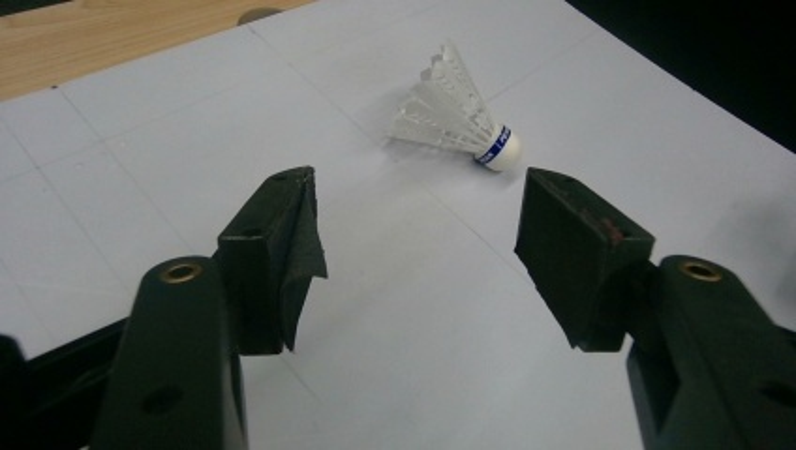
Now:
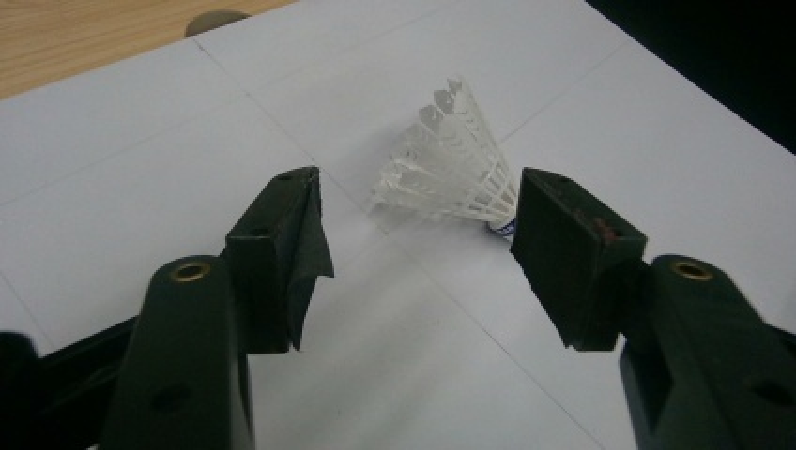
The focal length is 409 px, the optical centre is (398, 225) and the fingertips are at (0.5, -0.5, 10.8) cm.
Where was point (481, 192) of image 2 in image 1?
[468, 131]
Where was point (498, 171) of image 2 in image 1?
[481, 115]
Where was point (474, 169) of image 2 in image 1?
[463, 114]
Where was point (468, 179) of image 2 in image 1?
[459, 121]
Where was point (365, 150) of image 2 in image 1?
[379, 104]
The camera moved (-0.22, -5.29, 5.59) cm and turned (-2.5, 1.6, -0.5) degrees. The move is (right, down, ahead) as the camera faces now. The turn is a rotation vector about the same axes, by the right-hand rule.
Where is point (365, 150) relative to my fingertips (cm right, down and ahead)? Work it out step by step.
Match in image 1: (379, 104)
Lens distortion: small
Corrected for the turn = (379, 104) rotated by (2.5, -1.6, 0.5) degrees = (368, 84)
Shift in y = 84 - 150 = -66 px
Pixels from centre = 84 - 225 = -141 px
Depth = (focal length · move down - pixels from centre · move ahead) / shift = (409 · (-5.29) - (-141) · 5.59) / (-66) = (-2163.61 - (-788.19)) / (-66) = -1375.42 / (-66) = 20.8 cm
Right of the camera = (x - centre x) · depth / focal length = (365 - 398) · 20.8 / 409 = -1.7 cm
Down from the camera = (y - centre y) · depth / focal length = (150 - 225) · 20.8 / 409 = -3.8 cm
Offset = (right, down, depth) - fingertips = (-1.7, -3.8, 20.8) - (0.5, -0.5, 10.8) = (-2.2, -3.3, 10.0) cm
Is that point where the fingertips would close? no
